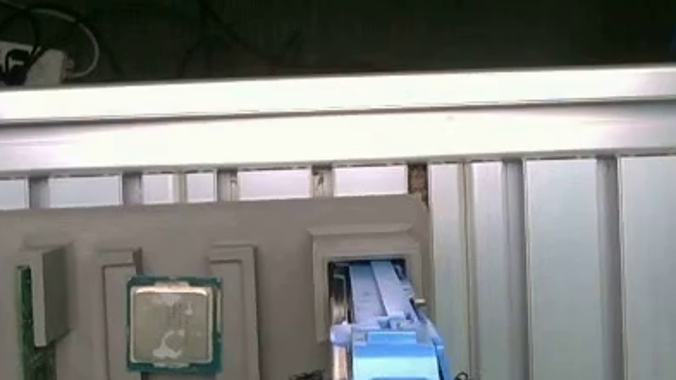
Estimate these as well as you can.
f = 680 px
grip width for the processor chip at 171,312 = 3.5 centimetres
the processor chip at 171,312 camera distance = 26.3 centimetres
